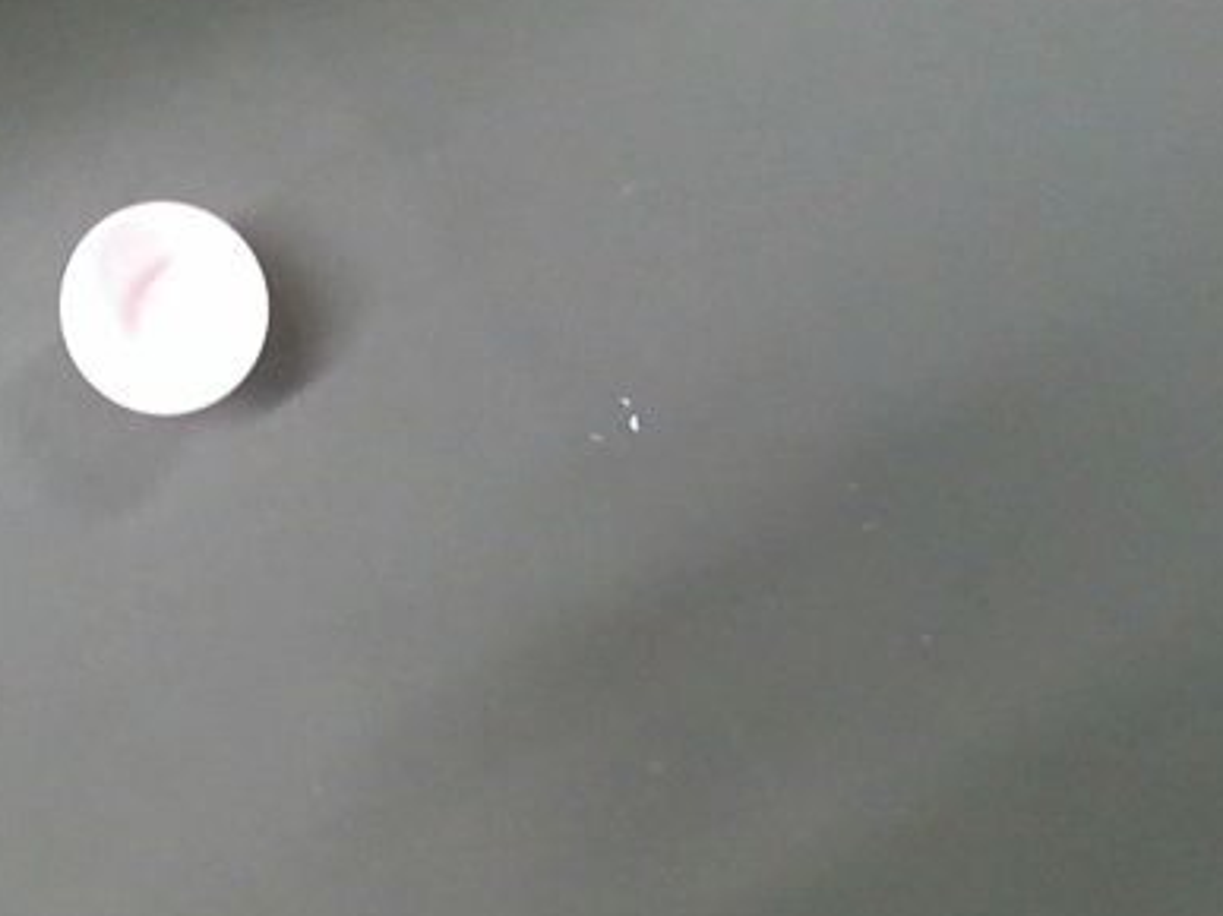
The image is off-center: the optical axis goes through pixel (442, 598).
Operator: Along the camera axes (x right, y down, z forward), how far is the pink cup from the camera in each direction? Give signed values in inches.
Robot: (-4.8, -4.9, 21.1)
